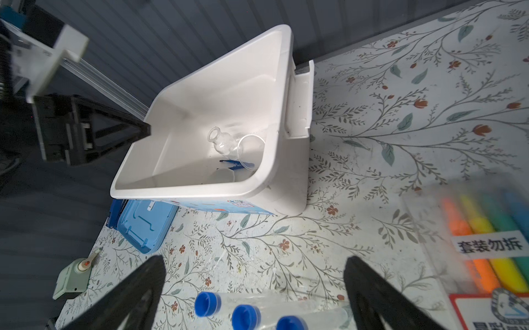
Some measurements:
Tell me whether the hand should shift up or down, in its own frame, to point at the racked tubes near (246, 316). Down.
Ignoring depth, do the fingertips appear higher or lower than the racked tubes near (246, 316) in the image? Higher.
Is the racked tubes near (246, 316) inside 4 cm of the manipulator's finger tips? No.
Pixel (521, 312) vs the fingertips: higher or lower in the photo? Lower.
